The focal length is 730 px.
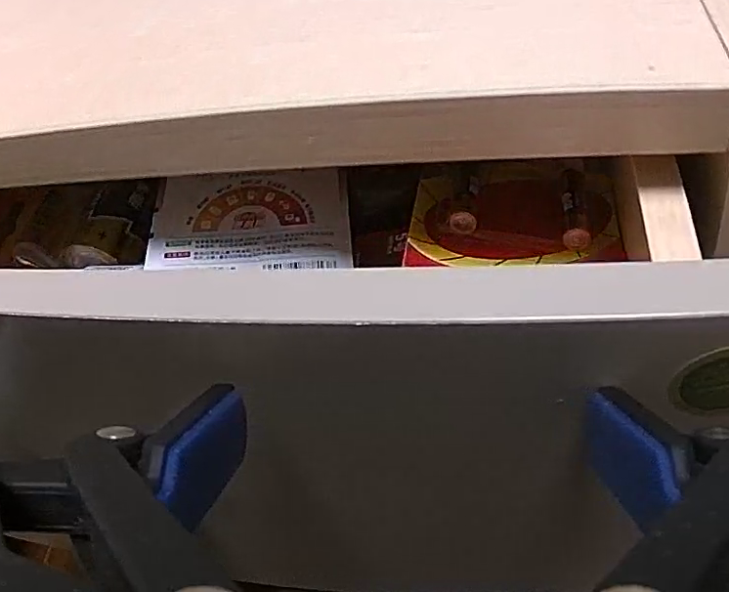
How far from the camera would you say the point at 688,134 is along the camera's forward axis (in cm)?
19.3

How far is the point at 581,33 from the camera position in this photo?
0.676 ft

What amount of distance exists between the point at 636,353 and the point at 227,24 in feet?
0.634

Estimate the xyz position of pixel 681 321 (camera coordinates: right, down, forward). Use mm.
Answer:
(57, 5, 124)

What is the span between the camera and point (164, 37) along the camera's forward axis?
0.847 ft

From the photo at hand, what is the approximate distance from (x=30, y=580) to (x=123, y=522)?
15 mm

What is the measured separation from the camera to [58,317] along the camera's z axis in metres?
0.156

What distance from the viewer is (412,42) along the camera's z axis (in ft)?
0.719

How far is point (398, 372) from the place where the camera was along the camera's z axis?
0.480ft

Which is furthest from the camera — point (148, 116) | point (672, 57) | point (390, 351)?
point (148, 116)

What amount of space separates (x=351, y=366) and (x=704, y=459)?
75mm

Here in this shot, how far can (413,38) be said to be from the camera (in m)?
0.220

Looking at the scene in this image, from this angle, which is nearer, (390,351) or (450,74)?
(390,351)

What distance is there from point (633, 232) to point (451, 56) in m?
0.078

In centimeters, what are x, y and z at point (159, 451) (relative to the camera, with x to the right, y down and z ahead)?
(-2.8, 2.2, 9.7)

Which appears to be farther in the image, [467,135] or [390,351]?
[467,135]

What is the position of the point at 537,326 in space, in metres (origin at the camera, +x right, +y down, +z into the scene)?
(0.031, 0.006, 0.131)

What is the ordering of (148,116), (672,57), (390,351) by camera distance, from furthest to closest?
(148,116)
(672,57)
(390,351)

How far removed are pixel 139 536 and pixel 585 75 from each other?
0.170m

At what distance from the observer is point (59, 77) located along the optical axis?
0.838ft

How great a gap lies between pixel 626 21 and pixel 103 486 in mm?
199

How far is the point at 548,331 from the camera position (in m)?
0.131
